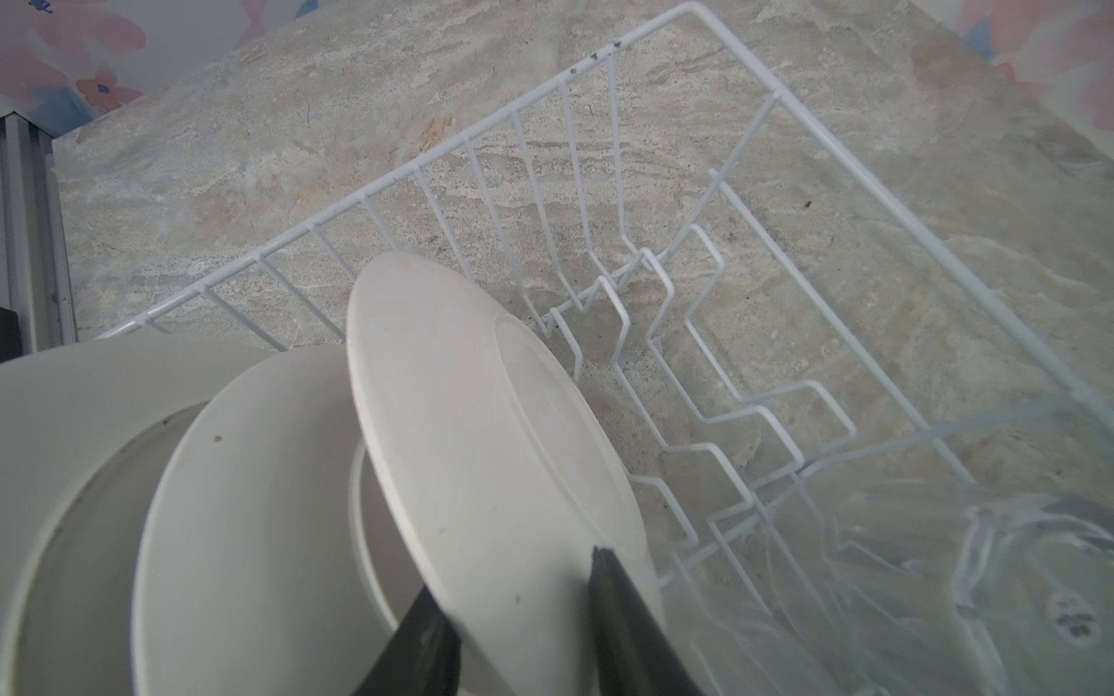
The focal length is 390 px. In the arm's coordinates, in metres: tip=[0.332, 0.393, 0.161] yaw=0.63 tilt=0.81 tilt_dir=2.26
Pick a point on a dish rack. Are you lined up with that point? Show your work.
Dish rack: pixel (574, 257)
Going straight down, the gripper lands at: (522, 571)
Error right in the picture ≈ 0.029 m
Error up in the picture ≈ 0.166 m
Picture right, in the arm's axes = (cos(yaw), sin(yaw)) = (cos(0.63), sin(0.63)) = (0.808, 0.589)
Picture up, in the arm's axes = (-sin(yaw), cos(yaw)) = (-0.589, 0.808)
Move = error right × picture right + error up × picture up = 0.029 × (0.808, 0.589) + 0.166 × (-0.589, 0.808) = (-0.074, 0.151) m
Goal = tip + move = (0.332, 0.393) + (-0.074, 0.151) = (0.258, 0.544) m
Distance to move = √((-0.074)² + 0.151²) = 0.168 m
Lined up (within 0.02 m)? 0.168 ≥ 0.02, so no
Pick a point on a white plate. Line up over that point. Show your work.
White plate: pixel (496, 462)
Going straight down, the gripper lands at: (522, 571)
Error right in the picture ≈ -0.006 m
Error up in the picture ≈ 0.023 m
Picture right, in the arm's axes = (cos(yaw), sin(yaw)) = (cos(0.63), sin(0.63)) = (0.808, 0.589)
Picture up, in the arm's axes = (-sin(yaw), cos(yaw)) = (-0.589, 0.808)
Move = error right × picture right + error up × picture up = -0.006 × (0.808, 0.589) + 0.023 × (-0.589, 0.808) = (-0.018, 0.015) m
Goal = tip + move = (0.332, 0.393) + (-0.018, 0.015) = (0.314, 0.408) m
Distance to move = √((-0.018)² + 0.015²) = 0.023 m
Already lined up (within 0.02 m)? 0.023 ≥ 0.02, so no
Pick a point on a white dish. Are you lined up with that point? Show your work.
White dish: pixel (253, 615)
Going straight down, the gripper lands at: (522, 571)
Error right in the picture ≈ -0.060 m
Error up in the picture ≈ -0.007 m
Picture right, in the arm's axes = (cos(yaw), sin(yaw)) = (cos(0.63), sin(0.63)) = (0.808, 0.589)
Picture up, in the arm's axes = (-sin(yaw), cos(yaw)) = (-0.589, 0.808)
Move = error right × picture right + error up × picture up = -0.060 × (0.808, 0.589) + (-0.007) × (-0.589, 0.808) = (-0.044, -0.041) m
Goal = tip + move = (0.332, 0.393) + (-0.044, -0.041) = (0.288, 0.352) m
Distance to move = √((-0.044)² + (-0.041)²) = 0.060 m
Lined up (within 0.02 m)? 0.060 ≥ 0.02, so no
